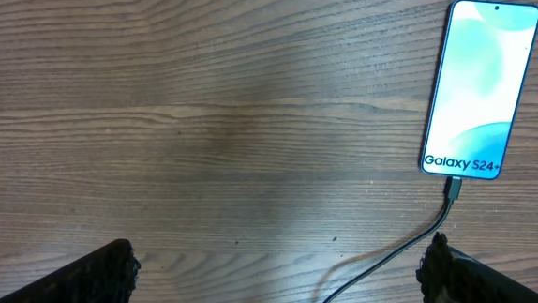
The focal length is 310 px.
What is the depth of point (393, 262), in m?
0.323
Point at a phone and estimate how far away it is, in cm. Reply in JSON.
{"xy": [492, 26], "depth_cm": 26.3}
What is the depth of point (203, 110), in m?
0.301
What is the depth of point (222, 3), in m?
0.280
